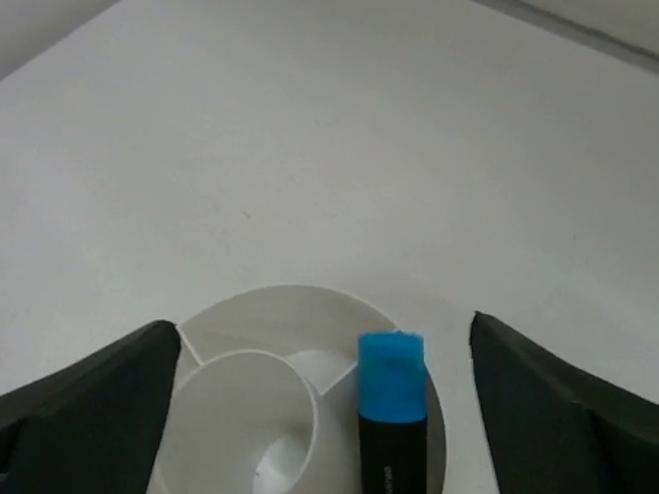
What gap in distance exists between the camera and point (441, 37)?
475 mm

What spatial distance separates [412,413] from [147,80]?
0.457 metres

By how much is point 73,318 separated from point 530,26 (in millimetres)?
413

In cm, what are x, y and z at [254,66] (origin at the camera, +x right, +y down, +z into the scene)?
(-6.7, -16.4, 52.3)

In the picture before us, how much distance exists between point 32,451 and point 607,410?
0.083 m

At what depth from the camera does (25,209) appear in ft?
1.626

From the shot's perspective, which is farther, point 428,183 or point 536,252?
point 428,183

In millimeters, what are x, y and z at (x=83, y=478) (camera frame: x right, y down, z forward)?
(-42, 39, 97)

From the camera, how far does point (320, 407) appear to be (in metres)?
0.202

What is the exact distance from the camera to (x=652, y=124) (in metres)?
0.369

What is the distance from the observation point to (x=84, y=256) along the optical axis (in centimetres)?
44.4

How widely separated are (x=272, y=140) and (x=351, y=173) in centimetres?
8.2

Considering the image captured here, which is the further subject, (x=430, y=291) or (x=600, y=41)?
(x=600, y=41)

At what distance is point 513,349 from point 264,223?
0.311 metres

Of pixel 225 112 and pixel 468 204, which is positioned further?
pixel 225 112

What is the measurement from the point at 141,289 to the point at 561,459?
1.191 feet

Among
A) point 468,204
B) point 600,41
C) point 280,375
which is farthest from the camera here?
point 600,41

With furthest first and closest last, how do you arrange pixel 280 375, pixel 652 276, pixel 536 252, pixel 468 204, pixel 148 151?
pixel 148 151
pixel 468 204
pixel 536 252
pixel 652 276
pixel 280 375

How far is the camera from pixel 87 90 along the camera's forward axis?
576 millimetres

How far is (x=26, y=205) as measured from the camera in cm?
49.9

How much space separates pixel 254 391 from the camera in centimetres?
22.9

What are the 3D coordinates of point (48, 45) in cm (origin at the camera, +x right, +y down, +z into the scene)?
(-32.9, -23.6, 67.9)

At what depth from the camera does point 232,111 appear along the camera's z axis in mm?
494
